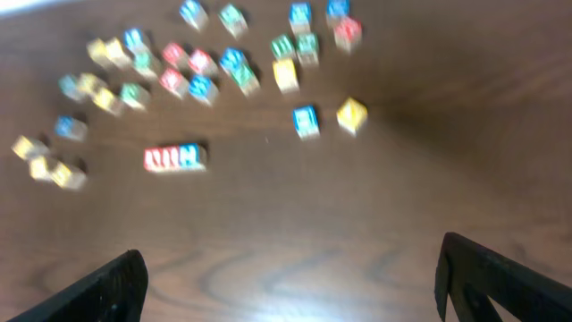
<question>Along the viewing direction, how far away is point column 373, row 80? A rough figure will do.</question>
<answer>roughly 17 inches</answer>
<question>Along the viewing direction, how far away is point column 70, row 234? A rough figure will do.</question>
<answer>roughly 19 inches</answer>
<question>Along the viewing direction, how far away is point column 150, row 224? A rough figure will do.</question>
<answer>roughly 18 inches</answer>
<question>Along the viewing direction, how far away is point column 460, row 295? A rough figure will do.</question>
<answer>roughly 3 inches</answer>
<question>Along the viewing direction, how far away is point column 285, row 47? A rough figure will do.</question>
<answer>roughly 17 inches</answer>
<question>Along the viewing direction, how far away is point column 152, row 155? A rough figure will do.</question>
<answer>roughly 18 inches</answer>
